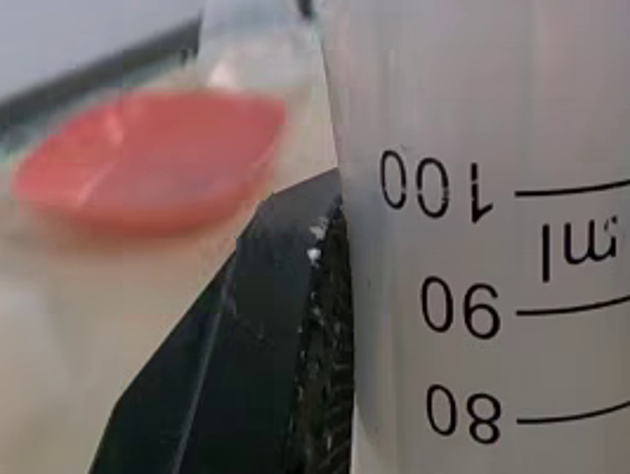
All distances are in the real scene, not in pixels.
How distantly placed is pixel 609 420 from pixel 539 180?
2.2 centimetres

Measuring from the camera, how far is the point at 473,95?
69 mm

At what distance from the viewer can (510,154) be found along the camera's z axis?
2.74 inches

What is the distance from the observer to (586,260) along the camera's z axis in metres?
0.072

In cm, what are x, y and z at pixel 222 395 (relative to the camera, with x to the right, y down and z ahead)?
(-0.6, 1.1, 6.6)

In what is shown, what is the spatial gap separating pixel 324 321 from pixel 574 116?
2.6 cm

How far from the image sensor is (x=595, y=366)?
0.075 metres

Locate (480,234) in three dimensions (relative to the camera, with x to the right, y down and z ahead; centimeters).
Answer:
(1.3, 0.0, 7.2)

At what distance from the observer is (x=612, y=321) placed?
7.4 centimetres

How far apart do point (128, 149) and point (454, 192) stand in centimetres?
52.1

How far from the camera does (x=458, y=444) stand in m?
0.081

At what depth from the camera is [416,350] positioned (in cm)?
8.0

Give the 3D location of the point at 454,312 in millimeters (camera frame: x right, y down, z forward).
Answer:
(11, 6, 76)

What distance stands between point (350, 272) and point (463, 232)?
16mm

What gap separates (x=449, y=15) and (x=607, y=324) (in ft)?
0.091

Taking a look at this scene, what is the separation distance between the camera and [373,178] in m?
0.078

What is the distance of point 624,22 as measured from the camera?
0.218 ft
